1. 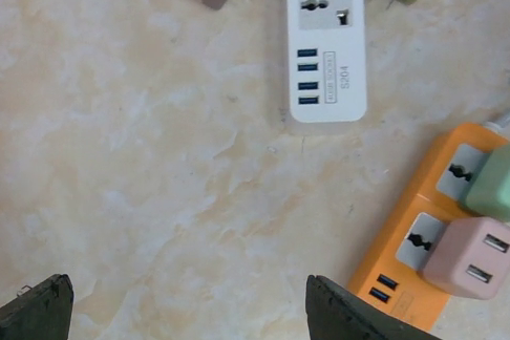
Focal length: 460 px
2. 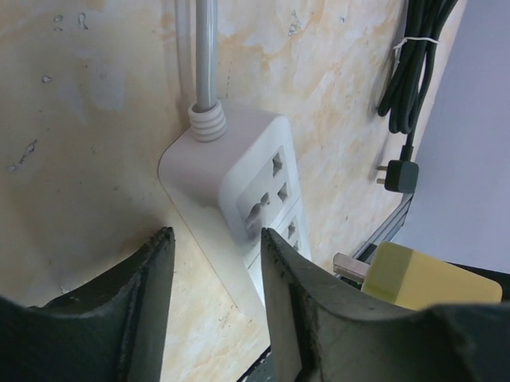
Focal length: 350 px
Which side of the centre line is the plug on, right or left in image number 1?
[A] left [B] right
B

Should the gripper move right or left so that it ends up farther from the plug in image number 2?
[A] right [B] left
B

